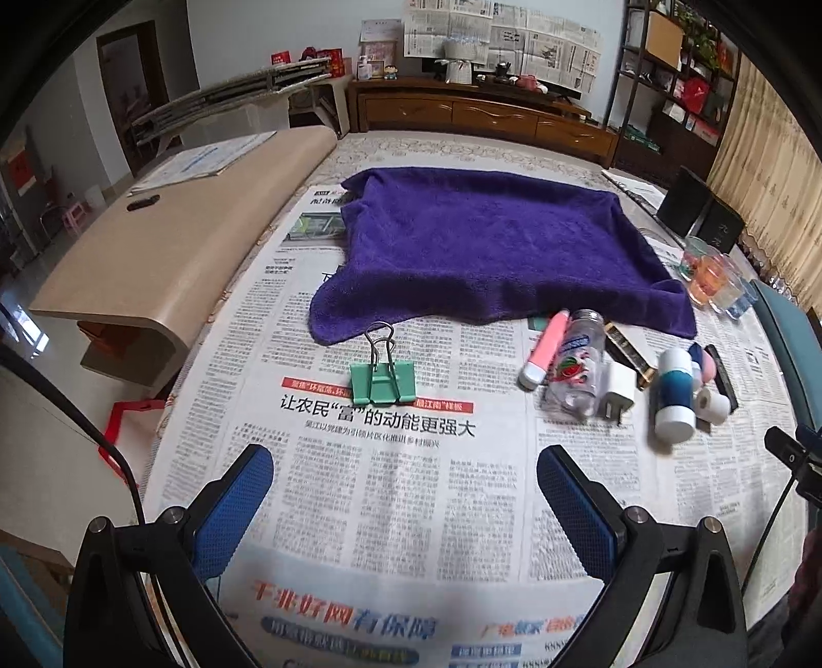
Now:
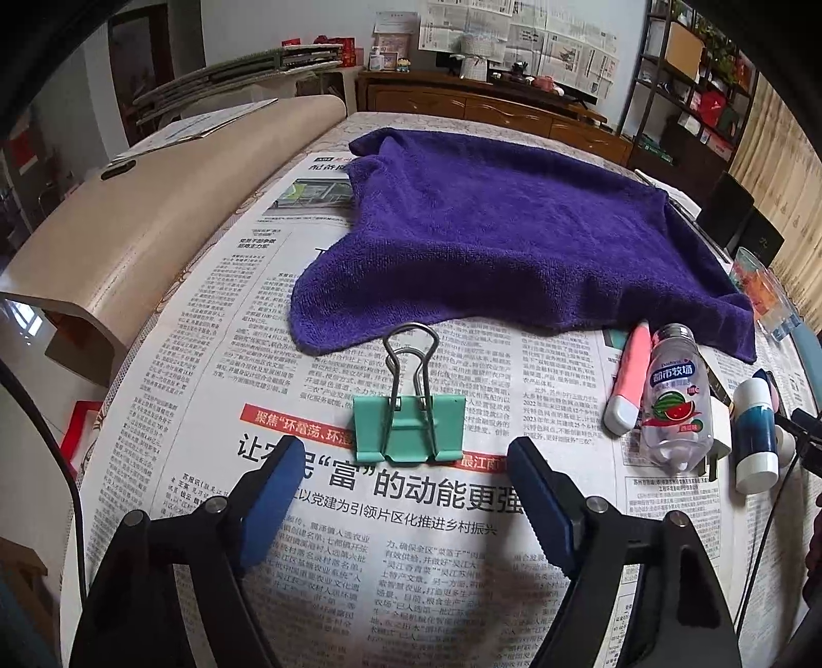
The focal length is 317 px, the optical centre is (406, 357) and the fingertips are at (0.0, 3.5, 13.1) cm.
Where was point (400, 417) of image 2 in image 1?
[377, 375]
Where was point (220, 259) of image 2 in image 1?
[252, 282]
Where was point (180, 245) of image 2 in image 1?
[220, 272]
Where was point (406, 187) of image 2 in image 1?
[384, 221]
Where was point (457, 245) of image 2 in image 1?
[412, 271]
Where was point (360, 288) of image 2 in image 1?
[353, 302]
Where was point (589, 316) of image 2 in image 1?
[512, 309]
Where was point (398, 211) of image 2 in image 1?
[379, 243]
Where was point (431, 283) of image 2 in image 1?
[398, 296]
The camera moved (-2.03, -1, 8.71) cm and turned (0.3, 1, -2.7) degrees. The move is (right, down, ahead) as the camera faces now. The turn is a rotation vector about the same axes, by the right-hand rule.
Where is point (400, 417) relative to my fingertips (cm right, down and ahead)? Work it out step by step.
Same point in image 1: (377, 375)
Lens distortion: small
Without the rotation = (377, 375) rotated by (-0.3, -1, 2.7) degrees = (371, 375)
Disparity in y = 375 - 417 = -42 px
Pixels from centre = 375 - 357 = 18 px
Depth = (focal length * move down - pixels from centre * move ahead) / disparity = (317 * (-1) - 18 * 8.71) / (-42) = (-317 - 156.78) / (-42) = -473.78 / (-42) = 11.3 cm
Right of the camera = (x - centre x) * depth / focal length = (400 - 406) * 11.3 / 317 = -0.2 cm
Down from the camera = (y - centre y) * depth / focal length = (417 - 357) * 11.3 / 317 = 2.1 cm
Offset = (right, down, depth) - fingertips = (-0.2, 2.1, 11.3) - (0.0, 3.5, 13.1) = (-0.2, -1.4, -1.8) cm
Between the fingers? maybe
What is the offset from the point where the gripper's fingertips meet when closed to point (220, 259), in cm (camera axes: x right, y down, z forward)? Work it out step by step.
Same point in image 1: (252, 282)
Lens distortion: too large to triangulate
Estimated depth ≈ 18.5 cm
Right of the camera ≈ -12.9 cm
Down from the camera ≈ -6.9 cm
Offset = (right, down, depth) - fingertips = (-12.9, -6.9, 18.5) - (0.0, 3.5, 13.1) = (-12.9, -10.4, 5.4) cm
Between the fingers? no
